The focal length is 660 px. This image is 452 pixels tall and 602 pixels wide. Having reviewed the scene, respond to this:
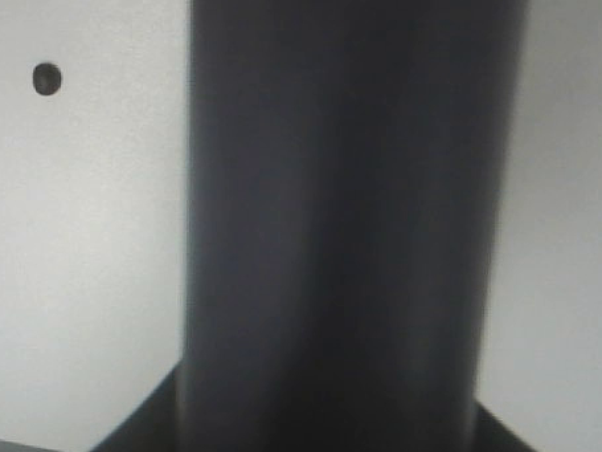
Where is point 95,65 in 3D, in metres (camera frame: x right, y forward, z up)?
(-0.058, 0.188, 0.046)

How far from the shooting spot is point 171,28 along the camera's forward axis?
7.27 inches

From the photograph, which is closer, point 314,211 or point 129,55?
point 314,211

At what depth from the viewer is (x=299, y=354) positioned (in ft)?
0.23

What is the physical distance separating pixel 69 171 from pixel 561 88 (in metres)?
0.15

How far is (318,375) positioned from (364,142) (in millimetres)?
25

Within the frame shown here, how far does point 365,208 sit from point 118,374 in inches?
7.09

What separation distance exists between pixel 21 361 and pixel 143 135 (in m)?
0.09

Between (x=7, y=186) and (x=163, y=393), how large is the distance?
132mm

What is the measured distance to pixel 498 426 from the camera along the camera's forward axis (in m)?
0.09

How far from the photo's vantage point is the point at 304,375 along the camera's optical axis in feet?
0.23

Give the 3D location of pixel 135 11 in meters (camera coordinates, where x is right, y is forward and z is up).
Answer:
(-0.046, 0.183, 0.060)

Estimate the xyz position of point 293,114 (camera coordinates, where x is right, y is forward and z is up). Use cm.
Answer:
(-0.1, 6.5, 1.1)

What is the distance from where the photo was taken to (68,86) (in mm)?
190

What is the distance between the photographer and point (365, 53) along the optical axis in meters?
0.06

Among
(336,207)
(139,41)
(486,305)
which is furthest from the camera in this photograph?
(486,305)

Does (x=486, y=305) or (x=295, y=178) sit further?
(x=486, y=305)

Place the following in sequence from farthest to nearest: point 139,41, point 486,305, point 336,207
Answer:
point 486,305 → point 139,41 → point 336,207

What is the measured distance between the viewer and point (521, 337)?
0.22 meters

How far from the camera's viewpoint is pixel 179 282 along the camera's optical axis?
0.21 meters

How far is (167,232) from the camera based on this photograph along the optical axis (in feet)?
0.68

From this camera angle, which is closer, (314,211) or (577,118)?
(314,211)
